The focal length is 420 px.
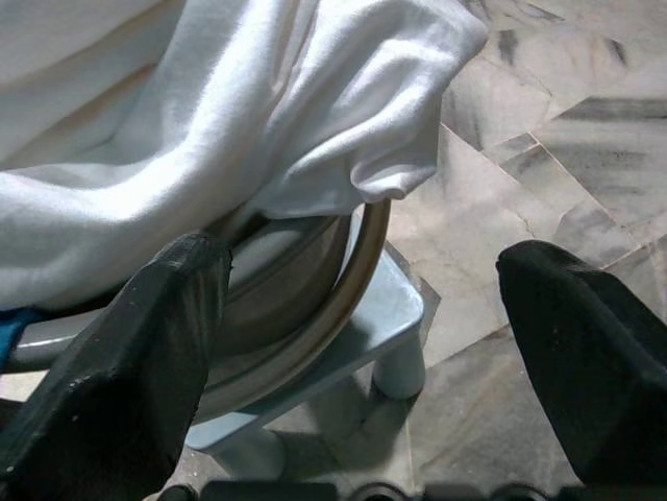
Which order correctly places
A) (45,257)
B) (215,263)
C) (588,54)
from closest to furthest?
(215,263) → (45,257) → (588,54)

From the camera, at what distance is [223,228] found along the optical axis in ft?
0.532

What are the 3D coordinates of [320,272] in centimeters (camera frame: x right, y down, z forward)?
(-0.8, 1.8, 27.6)

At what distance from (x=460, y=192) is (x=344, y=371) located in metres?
0.548

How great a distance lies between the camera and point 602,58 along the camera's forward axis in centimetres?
104.8

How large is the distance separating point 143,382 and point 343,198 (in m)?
0.112

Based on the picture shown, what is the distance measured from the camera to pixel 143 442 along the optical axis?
0.064m

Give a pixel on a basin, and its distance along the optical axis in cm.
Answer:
[312, 304], 28.7 cm

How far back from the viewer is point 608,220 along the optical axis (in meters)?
0.812

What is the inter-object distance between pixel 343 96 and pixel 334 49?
16 mm

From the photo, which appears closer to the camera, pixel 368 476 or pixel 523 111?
pixel 368 476

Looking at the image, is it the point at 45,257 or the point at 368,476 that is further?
the point at 368,476

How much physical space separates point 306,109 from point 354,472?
0.605m

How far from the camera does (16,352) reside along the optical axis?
14.4cm

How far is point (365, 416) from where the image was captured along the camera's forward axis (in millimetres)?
653

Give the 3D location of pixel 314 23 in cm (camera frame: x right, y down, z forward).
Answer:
(-0.6, -7.5, 14.2)

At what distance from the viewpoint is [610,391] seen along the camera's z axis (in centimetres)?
6.4

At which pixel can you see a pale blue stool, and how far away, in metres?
[365,333], 0.429 metres

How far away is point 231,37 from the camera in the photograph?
0.417 ft
